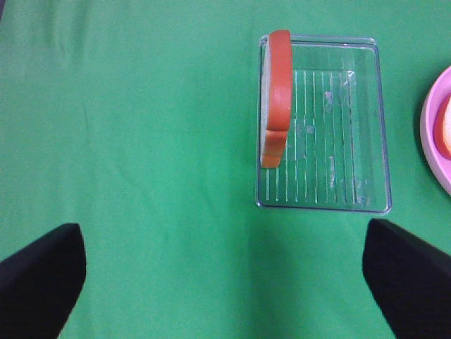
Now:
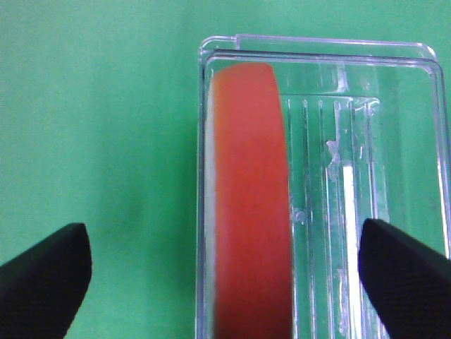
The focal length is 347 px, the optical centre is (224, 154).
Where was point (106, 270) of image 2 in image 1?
[209, 148]
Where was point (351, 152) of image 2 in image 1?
[339, 99]
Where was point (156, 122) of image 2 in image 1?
[234, 81]
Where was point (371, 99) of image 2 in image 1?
[350, 72]
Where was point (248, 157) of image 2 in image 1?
[279, 51]
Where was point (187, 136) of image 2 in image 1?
[250, 88]
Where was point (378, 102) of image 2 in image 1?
[354, 73]
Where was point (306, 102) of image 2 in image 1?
[314, 72]
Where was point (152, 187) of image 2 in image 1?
[232, 111]
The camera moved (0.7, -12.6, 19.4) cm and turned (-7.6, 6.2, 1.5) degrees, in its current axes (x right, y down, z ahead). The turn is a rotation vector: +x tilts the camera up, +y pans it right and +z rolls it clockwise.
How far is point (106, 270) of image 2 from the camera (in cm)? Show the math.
Match in image 1: (209, 148)
Lens distortion: small
Without the rotation = (209, 148) rotated by (7.6, -6.2, -1.5) degrees = (170, 102)
Disparity in y = 102 - 270 = -168 px
Pixels from centre = 102 - 154 = -52 px
Depth = (focal length × move down - pixels from centre × move ahead) / disparity = (347 × (-12.6) - (-52) × 19.4) / (-168) = (-4372.2 - (-1008.8)) / (-168) = -3363.4 / (-168) = 20.0 cm
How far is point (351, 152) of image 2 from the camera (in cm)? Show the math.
Match in image 1: (339, 99)
Lens distortion: small
Without the rotation = (339, 99) rotated by (7.6, -6.2, -1.5) degrees = (299, 50)
Disparity in y = 50 - 152 = -102 px
Pixels from centre = 50 - 154 = -104 px
Depth = (focal length × move down - pixels from centre × move ahead) / disparity = (347 × (-12.6) - (-104) × 19.4) / (-102) = (-4372.2 - (-2017.6)) / (-102) = -2354.6 / (-102) = 23.1 cm
